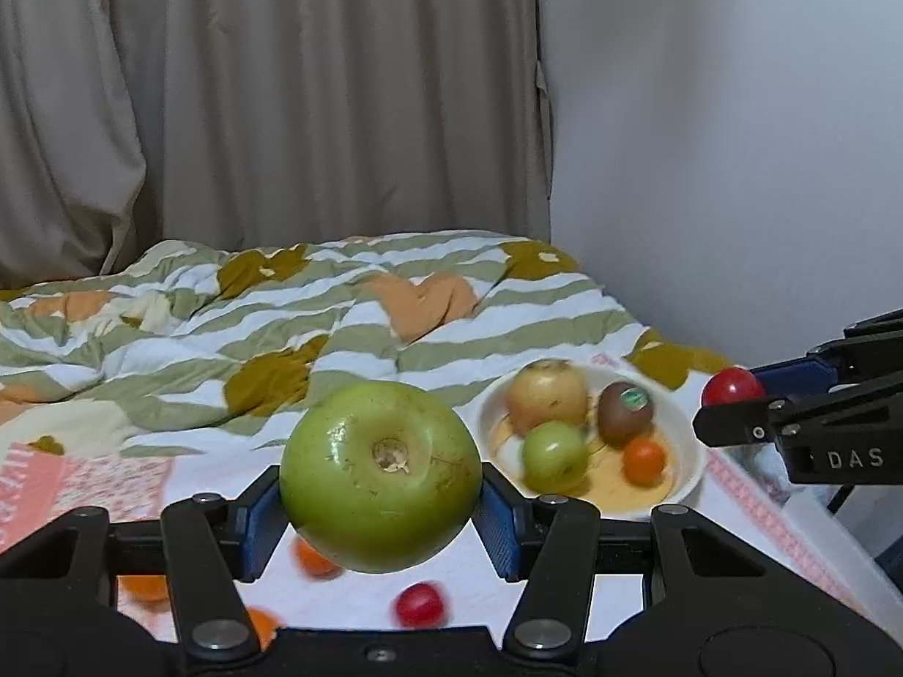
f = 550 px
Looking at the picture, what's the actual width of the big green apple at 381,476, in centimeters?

A grasp on the big green apple at 381,476 requires a jaw opening of about 4.7 cm.

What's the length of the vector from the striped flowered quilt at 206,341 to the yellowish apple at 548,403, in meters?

The actual distance between the striped flowered quilt at 206,341 and the yellowish apple at 548,403 is close to 0.740 m.

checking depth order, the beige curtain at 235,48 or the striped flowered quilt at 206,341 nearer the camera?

When the beige curtain at 235,48 and the striped flowered quilt at 206,341 are compared by distance to the camera, the closer is the striped flowered quilt.

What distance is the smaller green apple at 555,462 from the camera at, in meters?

The smaller green apple at 555,462 sits 0.379 m from the camera.

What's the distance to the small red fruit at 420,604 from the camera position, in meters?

The small red fruit at 420,604 appears at a camera distance of 0.308 m.

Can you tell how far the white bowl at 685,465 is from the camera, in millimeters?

In camera coordinates, the white bowl at 685,465 has a depth of 394 mm.

